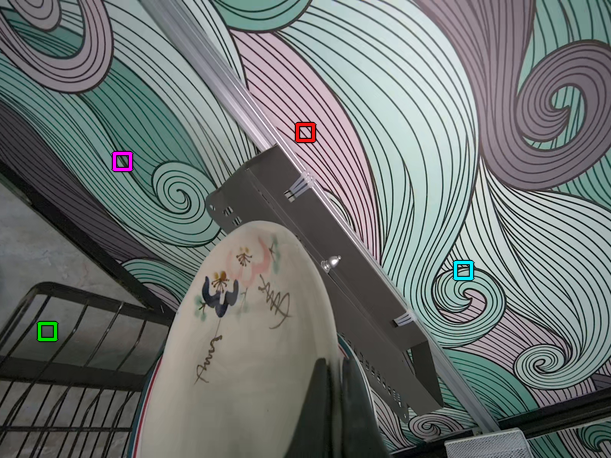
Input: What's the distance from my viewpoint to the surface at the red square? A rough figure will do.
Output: Roughly 14 inches.
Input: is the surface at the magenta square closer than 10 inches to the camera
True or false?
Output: False.
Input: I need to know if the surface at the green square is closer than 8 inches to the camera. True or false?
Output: False.
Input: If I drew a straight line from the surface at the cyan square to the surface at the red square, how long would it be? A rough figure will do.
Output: Roughly 13 inches.
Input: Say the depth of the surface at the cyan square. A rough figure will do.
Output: Roughly 16 inches.
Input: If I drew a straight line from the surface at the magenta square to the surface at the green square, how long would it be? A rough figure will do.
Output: Roughly 10 inches.
